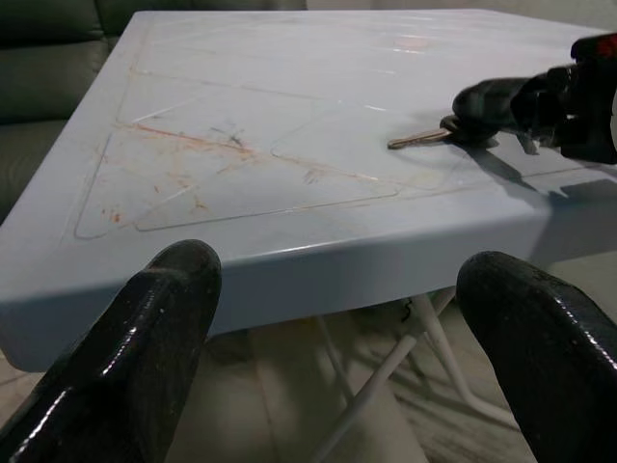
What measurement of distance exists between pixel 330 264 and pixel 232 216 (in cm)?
5.5

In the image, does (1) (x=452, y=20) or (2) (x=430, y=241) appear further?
(1) (x=452, y=20)

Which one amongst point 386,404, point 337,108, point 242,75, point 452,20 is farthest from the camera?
point 386,404

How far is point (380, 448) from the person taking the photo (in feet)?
2.64

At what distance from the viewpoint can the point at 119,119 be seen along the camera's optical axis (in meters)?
0.30

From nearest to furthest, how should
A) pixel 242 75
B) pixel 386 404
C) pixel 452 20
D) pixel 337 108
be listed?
pixel 337 108 < pixel 242 75 < pixel 452 20 < pixel 386 404

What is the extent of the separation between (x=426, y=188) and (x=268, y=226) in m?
0.09

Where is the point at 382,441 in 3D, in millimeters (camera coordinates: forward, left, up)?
(812, -141, -430)

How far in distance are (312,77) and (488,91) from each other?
0.20 m

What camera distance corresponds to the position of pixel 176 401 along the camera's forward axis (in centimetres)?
7.6

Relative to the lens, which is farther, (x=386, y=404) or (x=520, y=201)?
(x=386, y=404)

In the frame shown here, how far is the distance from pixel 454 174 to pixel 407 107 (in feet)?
0.37

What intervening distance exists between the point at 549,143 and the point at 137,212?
222 millimetres

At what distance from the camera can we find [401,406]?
86.1 centimetres

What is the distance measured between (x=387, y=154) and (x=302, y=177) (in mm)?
62

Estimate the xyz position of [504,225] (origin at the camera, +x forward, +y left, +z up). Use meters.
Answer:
(0.203, -0.098, 0.004)

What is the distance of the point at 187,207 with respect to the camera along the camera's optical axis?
201 millimetres

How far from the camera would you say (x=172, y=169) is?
9.21 inches

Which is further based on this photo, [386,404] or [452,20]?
[386,404]

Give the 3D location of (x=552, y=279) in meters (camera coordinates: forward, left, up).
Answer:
(0.079, -0.048, -0.009)

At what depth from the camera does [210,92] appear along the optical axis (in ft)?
1.16

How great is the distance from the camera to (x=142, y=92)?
0.36m

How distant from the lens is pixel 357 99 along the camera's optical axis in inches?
13.39
